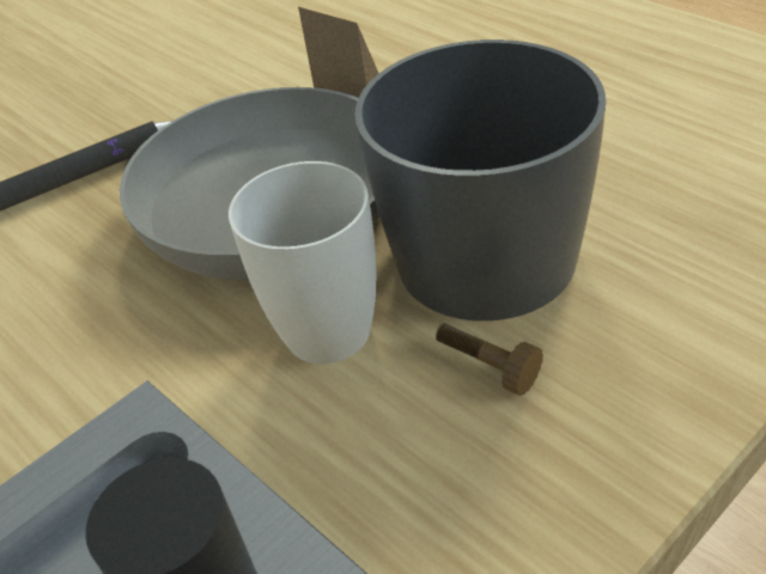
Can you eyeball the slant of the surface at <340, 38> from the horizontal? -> 90 deg.
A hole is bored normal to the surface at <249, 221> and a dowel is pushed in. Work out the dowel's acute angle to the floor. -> 1 deg.
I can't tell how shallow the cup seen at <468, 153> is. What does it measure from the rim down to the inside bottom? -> 72 mm.
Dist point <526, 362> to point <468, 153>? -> 120 mm.
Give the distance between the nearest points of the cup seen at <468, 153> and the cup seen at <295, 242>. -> 6 mm.
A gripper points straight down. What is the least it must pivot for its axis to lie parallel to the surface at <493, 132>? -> 6 deg.
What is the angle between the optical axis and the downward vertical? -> 47 deg.
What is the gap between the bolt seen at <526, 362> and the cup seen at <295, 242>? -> 27 mm.
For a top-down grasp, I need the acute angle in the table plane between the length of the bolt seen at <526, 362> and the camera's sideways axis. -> 37 deg.
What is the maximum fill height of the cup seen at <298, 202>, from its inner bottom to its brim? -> 62 mm.
